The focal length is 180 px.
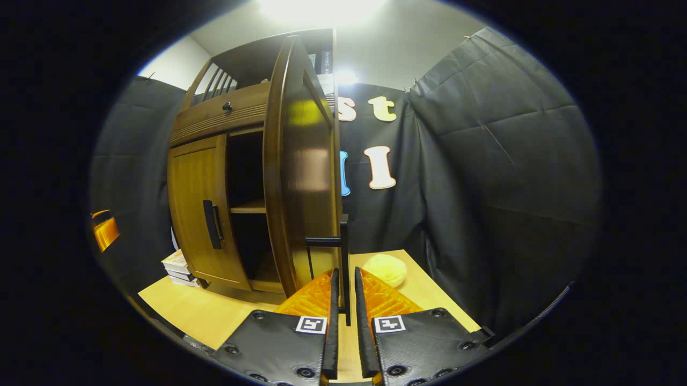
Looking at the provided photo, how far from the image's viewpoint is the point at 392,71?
3.851 feet

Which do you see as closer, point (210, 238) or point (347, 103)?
point (210, 238)

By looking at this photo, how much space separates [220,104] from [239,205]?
1.139ft

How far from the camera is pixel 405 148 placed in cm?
114.4

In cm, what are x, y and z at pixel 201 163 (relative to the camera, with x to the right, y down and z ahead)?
(-39.6, -10.6, 34.5)

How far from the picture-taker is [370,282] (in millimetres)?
112

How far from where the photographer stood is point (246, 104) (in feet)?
1.102

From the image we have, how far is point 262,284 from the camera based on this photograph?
440 millimetres

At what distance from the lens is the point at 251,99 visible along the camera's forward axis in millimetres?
336

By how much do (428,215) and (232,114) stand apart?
108.9 cm

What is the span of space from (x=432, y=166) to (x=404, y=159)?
0.244 m

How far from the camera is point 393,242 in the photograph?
1.164 meters

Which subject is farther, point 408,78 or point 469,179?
point 408,78

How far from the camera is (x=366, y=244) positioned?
116.0 centimetres

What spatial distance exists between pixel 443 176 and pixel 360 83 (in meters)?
1.081

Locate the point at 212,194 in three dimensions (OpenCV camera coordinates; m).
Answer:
(-0.351, -0.009, 0.360)

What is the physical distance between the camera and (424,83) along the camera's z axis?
0.861m

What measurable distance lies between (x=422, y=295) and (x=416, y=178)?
0.870 metres

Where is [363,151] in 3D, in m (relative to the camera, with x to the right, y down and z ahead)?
(0.129, -0.350, 1.132)

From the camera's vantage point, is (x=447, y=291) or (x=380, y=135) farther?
(x=380, y=135)

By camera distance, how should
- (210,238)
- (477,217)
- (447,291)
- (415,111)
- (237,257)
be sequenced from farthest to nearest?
(415,111)
(447,291)
(477,217)
(237,257)
(210,238)

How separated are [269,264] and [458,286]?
96.1 cm

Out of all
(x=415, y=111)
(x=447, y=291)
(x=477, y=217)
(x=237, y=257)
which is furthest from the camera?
(x=415, y=111)
